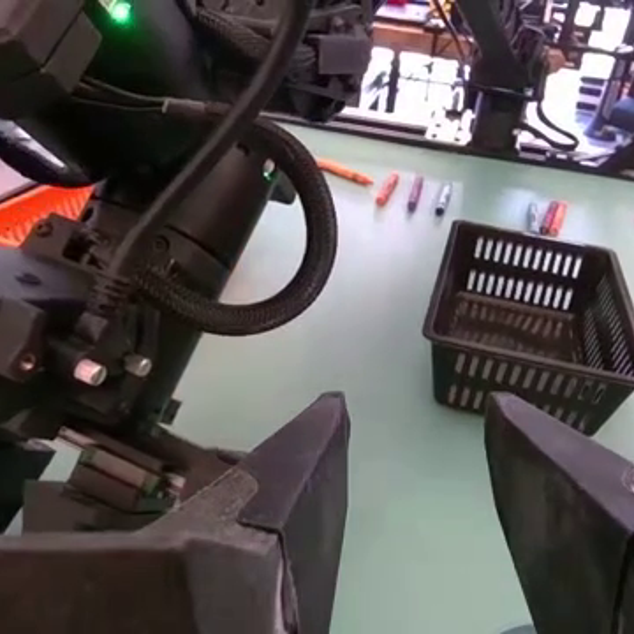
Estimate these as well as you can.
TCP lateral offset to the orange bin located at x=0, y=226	Left 24.5 centimeters
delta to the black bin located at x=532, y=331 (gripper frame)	Right 11.2 centimeters, down 9.7 centimeters, forward 29.7 centimeters
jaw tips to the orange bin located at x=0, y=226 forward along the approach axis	26.5 centimeters
